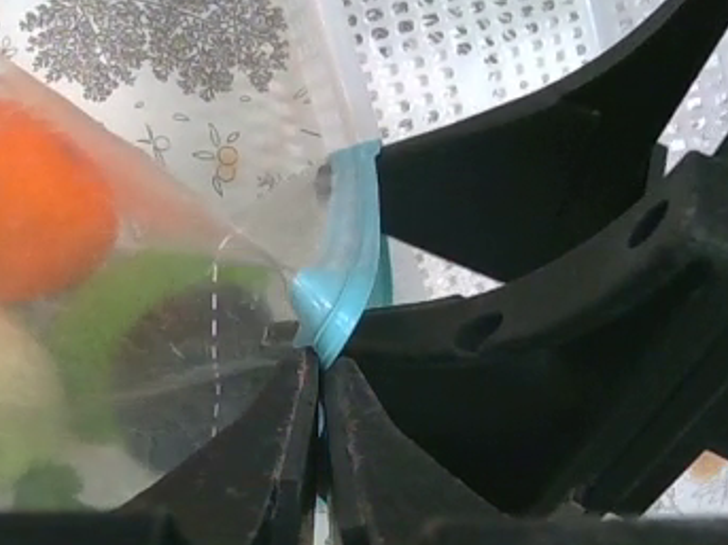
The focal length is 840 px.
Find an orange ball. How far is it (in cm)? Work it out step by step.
Pixel: (30, 202)
Opposite edges: (5, 100), (44, 295)
Apparent size = sqrt((44 - 5)**2 + (295 - 100)**2) = 199 px
True size ~ 6.9 cm
Distance = focal length * true size / apparent size = 840 * 6.9 / 199 = 29.1 cm
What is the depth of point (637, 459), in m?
0.131
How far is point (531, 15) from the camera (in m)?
0.458
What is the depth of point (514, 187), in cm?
22.2
